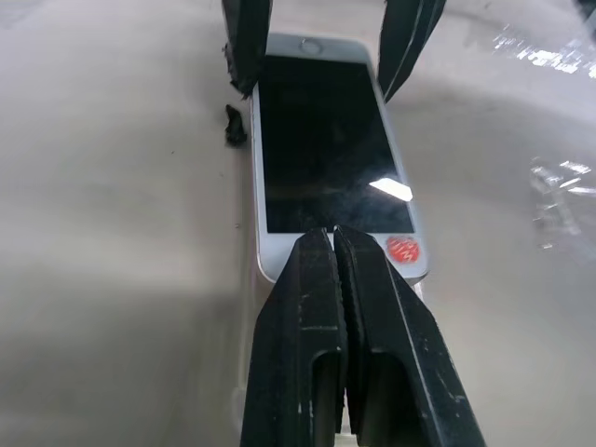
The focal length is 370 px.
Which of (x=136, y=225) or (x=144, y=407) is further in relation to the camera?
(x=136, y=225)

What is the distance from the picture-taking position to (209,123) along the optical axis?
0.548ft

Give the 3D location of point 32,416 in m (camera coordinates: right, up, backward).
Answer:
(-0.070, -0.051, -0.095)

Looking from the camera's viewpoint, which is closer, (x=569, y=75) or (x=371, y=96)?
(x=371, y=96)

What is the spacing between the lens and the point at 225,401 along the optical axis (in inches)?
4.01

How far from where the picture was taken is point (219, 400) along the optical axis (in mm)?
102

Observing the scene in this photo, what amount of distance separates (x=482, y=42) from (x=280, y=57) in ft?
0.531

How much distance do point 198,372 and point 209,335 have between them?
0.011m

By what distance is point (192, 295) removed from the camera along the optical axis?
119mm

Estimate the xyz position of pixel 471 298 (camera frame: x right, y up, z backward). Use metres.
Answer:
(0.061, -0.026, -0.128)

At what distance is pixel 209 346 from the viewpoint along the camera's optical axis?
11.1 cm

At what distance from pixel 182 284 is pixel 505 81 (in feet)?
0.694

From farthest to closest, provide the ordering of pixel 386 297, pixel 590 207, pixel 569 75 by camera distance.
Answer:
pixel 569 75 > pixel 590 207 > pixel 386 297

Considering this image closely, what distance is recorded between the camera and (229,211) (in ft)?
0.460

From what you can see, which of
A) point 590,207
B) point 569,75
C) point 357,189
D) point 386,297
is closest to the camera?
point 386,297

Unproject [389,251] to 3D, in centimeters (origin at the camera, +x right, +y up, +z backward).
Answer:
(2.8, -0.8, -11.1)

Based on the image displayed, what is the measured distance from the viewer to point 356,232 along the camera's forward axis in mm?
90

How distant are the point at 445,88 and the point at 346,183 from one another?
118mm

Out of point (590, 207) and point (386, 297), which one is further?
point (590, 207)

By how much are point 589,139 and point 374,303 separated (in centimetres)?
19.4

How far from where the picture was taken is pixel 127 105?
16.9 centimetres

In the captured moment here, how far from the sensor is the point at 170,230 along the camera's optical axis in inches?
5.20
